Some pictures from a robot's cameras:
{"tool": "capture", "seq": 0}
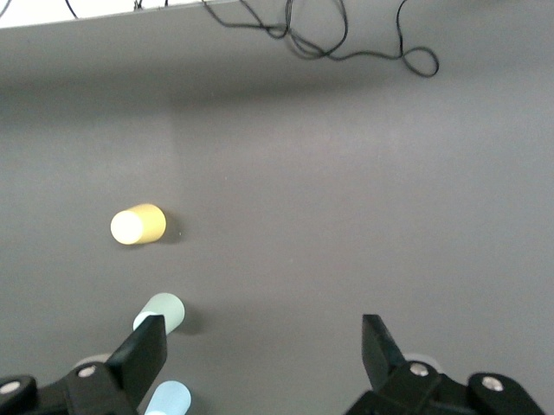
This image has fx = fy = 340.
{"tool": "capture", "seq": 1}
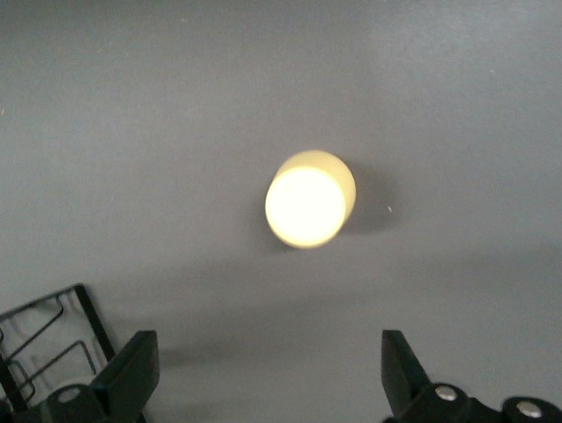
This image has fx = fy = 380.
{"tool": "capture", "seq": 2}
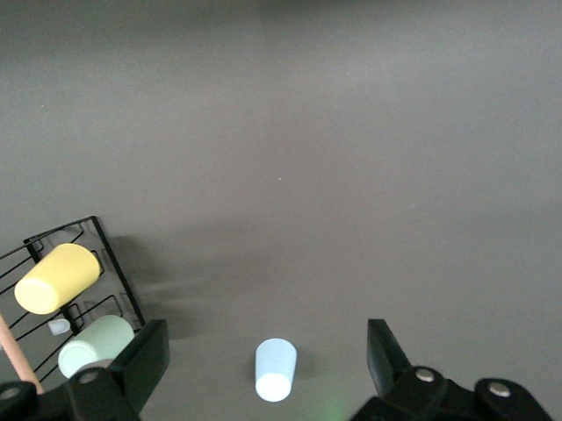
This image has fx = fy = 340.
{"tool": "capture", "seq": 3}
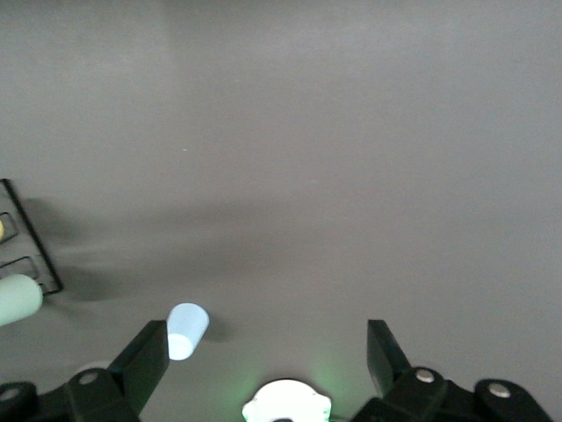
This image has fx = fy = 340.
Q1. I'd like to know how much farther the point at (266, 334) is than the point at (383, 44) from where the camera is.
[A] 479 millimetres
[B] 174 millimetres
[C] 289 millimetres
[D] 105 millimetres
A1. [B] 174 millimetres

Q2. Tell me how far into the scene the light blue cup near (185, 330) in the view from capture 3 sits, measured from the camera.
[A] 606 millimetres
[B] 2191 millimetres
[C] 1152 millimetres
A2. [A] 606 millimetres

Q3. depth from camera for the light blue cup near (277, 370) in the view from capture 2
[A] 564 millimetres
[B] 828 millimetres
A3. [A] 564 millimetres

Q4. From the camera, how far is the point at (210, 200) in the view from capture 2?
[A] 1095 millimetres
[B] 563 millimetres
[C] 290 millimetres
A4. [B] 563 millimetres

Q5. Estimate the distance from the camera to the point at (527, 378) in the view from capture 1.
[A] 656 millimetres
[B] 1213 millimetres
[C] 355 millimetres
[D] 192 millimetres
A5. [C] 355 millimetres

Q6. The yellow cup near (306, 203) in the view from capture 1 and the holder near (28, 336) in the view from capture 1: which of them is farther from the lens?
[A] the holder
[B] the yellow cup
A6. [A] the holder

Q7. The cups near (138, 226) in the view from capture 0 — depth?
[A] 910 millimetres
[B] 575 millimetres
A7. [B] 575 millimetres

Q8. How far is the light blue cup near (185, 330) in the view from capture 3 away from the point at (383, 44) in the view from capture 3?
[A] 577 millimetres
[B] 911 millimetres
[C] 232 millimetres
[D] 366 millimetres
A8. [A] 577 millimetres

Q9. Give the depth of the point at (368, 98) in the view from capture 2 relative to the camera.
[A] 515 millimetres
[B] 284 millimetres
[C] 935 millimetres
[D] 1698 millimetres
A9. [A] 515 millimetres

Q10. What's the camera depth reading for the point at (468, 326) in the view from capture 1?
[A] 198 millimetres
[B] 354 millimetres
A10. [B] 354 millimetres

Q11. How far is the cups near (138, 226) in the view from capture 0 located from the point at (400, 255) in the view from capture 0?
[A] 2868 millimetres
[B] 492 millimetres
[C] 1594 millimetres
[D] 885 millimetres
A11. [B] 492 millimetres

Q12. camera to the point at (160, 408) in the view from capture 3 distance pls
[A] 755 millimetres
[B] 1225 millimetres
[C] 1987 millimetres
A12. [A] 755 millimetres

